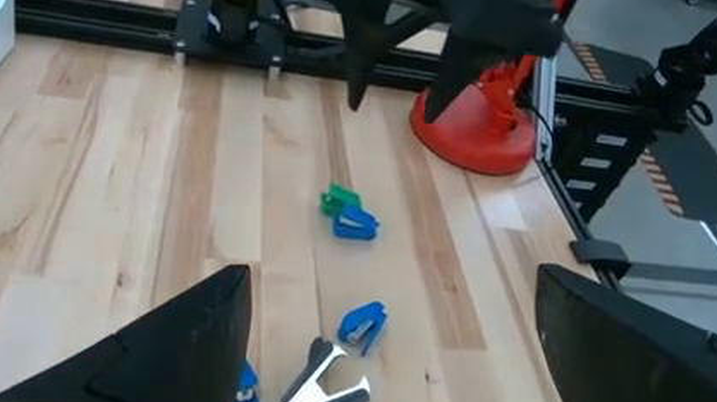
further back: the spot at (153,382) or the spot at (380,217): The spot at (380,217)
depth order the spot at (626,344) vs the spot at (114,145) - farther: The spot at (114,145)
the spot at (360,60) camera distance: 0.37 metres
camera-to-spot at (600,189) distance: 0.85 metres
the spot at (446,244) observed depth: 0.52 metres
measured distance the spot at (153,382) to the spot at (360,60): 0.33 metres
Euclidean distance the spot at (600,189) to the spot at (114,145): 0.69 metres
